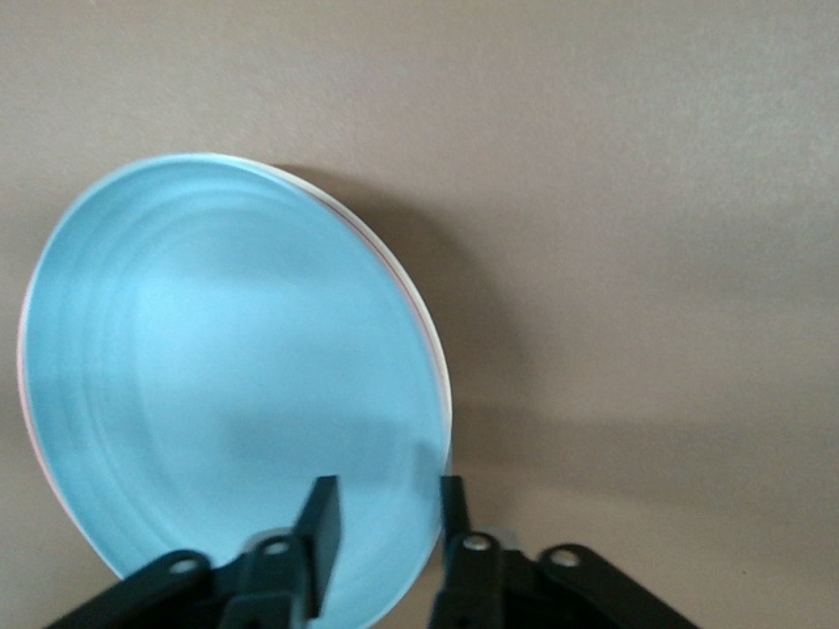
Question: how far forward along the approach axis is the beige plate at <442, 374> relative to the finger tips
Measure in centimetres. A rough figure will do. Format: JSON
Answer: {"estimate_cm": 3}

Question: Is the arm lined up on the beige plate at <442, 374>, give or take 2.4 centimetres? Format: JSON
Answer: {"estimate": false}

